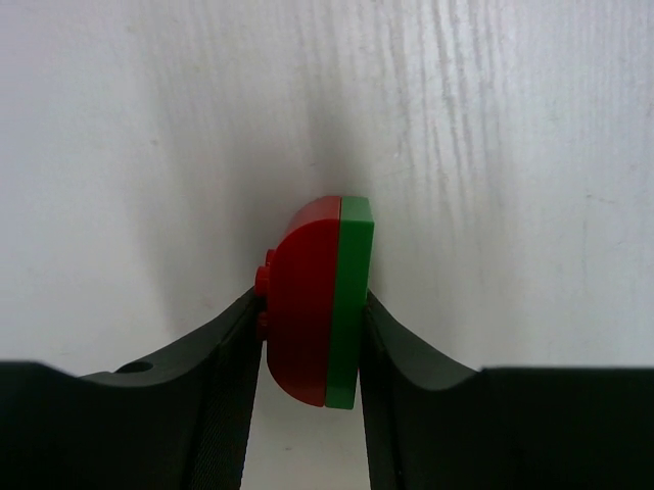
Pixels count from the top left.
Prompt: Are the camera and the worktop near (491, 153) more than 7 centimetres apart? Return a boolean.
Response: true

Prompt: The surface at (308, 221) and the surface at (561, 245): how much farther off is the second one? Give it in cm. Tell me briefly.
Response: Roughly 3.1 centimetres farther from the camera.

Prompt: What distance is the surface at (247, 207) from the camera at? Give it in cm. Answer in a sentence.
Response: I'd estimate 14.8 centimetres.

Prompt: What is the depth value of the red-green brick near (319, 306)? Give it in cm. Answer in a sentence.
Response: Its depth is about 11.8 centimetres.

Prompt: How far is the surface at (458, 18) from where the picture was taken? Give it in cm. Tell me briefly.
Response: Depth: 12.4 centimetres.

Prompt: What is the depth value of the surface at (185, 28)? Give it in cm. Tell me briefly.
Response: 13.0 centimetres, roughly.

Prompt: How far back from the lens is the surface at (271, 112)? Give it in cm. Tell me briefly.
Response: Estimated at 13.7 centimetres.

Prompt: I'm wondering how far the surface at (185, 28) is from the red-green brick near (319, 306). Give it in cm. Tell me briefly.
Response: approx 10.1 centimetres

